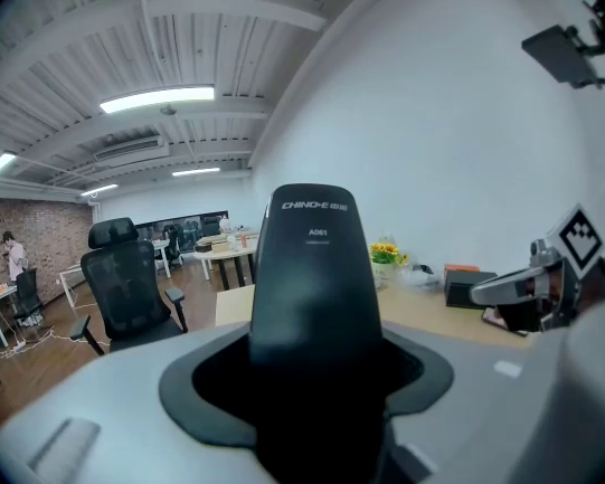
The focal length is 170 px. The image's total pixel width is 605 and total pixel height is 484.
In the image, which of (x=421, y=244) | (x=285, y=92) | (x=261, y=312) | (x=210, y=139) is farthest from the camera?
(x=210, y=139)

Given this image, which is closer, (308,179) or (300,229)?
(300,229)

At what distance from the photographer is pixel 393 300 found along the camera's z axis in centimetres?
59.1

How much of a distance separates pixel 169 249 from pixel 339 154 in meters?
4.252

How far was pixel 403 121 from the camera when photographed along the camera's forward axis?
28.38 inches

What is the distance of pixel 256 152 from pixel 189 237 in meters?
3.013

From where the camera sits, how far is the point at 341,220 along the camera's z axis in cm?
9.9

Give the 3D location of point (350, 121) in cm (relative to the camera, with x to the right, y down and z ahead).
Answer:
(35.3, -90.5, 107.2)

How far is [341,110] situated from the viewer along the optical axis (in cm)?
111.9

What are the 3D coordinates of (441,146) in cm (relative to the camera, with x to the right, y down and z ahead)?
(64.5, -44.8, 58.7)

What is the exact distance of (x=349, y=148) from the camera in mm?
1156

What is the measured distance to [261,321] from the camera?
80 mm

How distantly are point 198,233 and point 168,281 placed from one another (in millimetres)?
1838

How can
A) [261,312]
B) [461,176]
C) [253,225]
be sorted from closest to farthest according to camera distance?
[261,312] → [461,176] → [253,225]

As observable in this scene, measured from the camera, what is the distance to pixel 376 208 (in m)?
1.046

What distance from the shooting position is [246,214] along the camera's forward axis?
16.307 ft

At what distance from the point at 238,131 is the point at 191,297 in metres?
3.558

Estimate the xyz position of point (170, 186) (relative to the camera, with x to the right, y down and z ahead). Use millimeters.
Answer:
(-3640, -1532, 3871)

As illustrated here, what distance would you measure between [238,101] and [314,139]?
5.538ft

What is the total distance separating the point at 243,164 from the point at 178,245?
10.093 ft

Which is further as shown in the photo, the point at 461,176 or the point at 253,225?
the point at 253,225

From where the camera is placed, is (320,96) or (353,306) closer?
(353,306)

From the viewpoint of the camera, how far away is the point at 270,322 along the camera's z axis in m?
0.080
